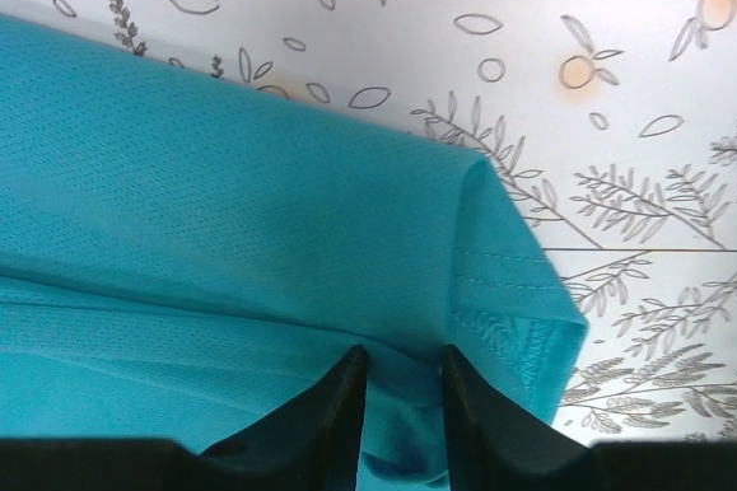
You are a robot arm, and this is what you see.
Along the gripper's pointing direction, the teal hem at <255, 210> lies ahead of the fingertips by 0.017 m.
The side offset from the fingertips to the teal hem at <255, 210> works out to 0.038 m left.
